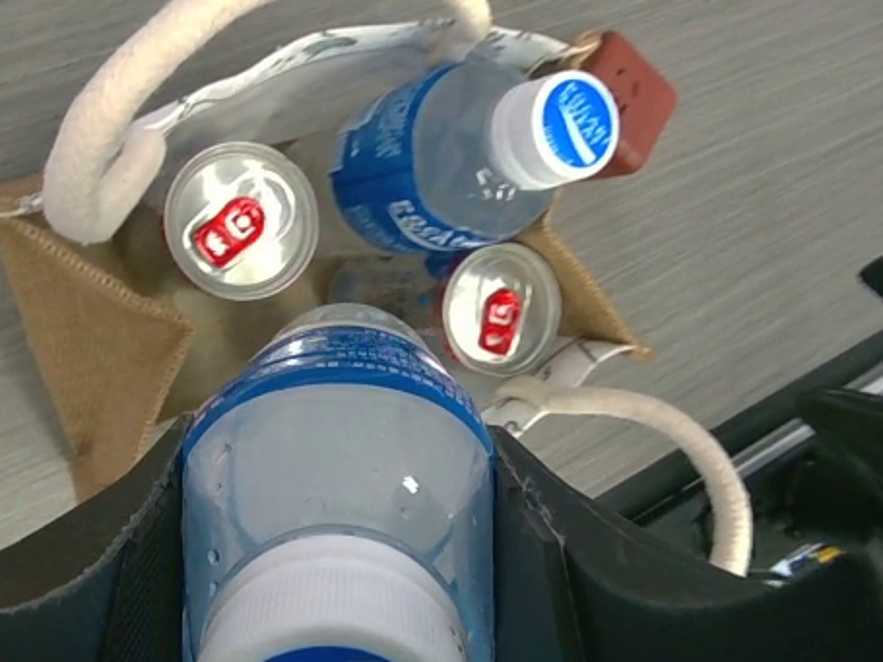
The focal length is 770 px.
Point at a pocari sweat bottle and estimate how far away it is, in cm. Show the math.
Location: (457, 160)
Edges: (434, 70), (516, 233)
Span in the image = √((516 − 434)² + (233 − 70)²) = 182 px
True span ≈ 5.8 cm
Depth = focal length × true span ÷ span in the image = 770 × 5.8 ÷ 182 = 24.5 cm
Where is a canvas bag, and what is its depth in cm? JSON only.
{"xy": [134, 346], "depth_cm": 25.0}
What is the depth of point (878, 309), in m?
0.584
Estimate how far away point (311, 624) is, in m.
0.083
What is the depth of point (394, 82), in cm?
28.3
